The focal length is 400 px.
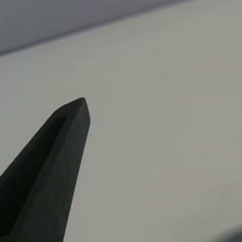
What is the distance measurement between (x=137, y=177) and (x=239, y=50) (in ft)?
0.419

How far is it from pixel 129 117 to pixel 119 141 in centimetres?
2.0

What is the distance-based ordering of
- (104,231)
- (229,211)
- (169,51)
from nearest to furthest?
(229,211), (104,231), (169,51)

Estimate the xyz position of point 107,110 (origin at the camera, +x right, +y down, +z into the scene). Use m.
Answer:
(-0.009, -0.008, 0.318)

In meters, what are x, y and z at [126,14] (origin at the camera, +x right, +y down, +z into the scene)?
(0.006, -0.091, 0.344)

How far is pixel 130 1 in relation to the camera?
332 mm

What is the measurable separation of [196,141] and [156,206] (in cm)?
5.5

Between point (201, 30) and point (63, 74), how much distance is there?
12.0 cm

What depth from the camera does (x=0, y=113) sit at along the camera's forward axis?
347 mm

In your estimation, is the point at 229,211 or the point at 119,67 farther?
the point at 119,67

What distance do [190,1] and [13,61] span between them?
0.525ft

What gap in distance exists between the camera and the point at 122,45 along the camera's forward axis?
13.35 inches

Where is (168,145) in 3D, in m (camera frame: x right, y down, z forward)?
(0.036, 0.018, 0.291)

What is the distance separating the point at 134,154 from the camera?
0.971 feet

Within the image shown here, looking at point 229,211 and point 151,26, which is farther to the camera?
point 151,26

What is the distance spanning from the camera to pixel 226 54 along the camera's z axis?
0.306 metres

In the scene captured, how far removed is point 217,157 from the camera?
27.5 cm

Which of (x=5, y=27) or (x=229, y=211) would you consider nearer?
(x=229, y=211)

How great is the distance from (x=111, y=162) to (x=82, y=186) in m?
0.027

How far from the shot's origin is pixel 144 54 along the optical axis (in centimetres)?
32.9

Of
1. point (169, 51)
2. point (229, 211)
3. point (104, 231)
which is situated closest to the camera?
point (229, 211)

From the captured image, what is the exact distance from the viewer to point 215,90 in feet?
0.972

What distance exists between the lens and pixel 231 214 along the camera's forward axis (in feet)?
0.840
